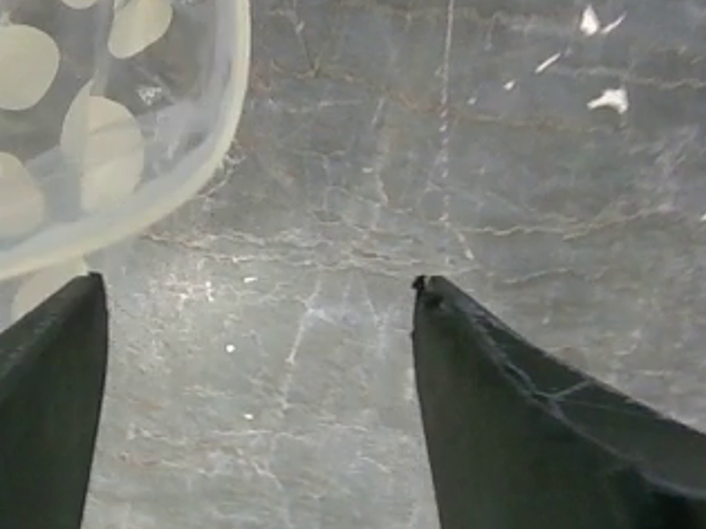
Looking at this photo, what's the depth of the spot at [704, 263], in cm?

Roughly 28.1 centimetres from the viewpoint.

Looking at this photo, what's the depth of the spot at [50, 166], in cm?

Roughly 31.6 centimetres from the viewpoint.

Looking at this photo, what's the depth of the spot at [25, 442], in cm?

Roughly 9.7 centimetres from the viewpoint.

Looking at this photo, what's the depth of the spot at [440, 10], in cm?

Roughly 27.9 centimetres from the viewpoint.

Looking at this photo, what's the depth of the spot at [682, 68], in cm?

Roughly 26.9 centimetres from the viewpoint.

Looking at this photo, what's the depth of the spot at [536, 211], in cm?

Roughly 28.7 centimetres from the viewpoint.

